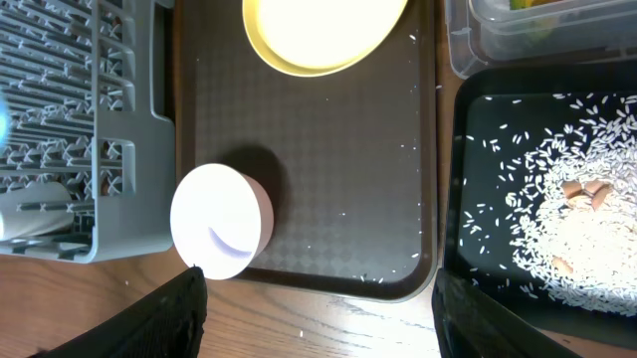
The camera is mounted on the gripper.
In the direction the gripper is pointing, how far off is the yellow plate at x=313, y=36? 301 mm
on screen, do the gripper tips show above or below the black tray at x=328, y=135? below
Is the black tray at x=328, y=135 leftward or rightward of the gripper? right
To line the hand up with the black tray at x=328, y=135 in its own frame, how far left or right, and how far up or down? right by 12 mm / down by 29 mm
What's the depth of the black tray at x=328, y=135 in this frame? 335 mm
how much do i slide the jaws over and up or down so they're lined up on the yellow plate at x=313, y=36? left by 5 mm / up by 66 mm
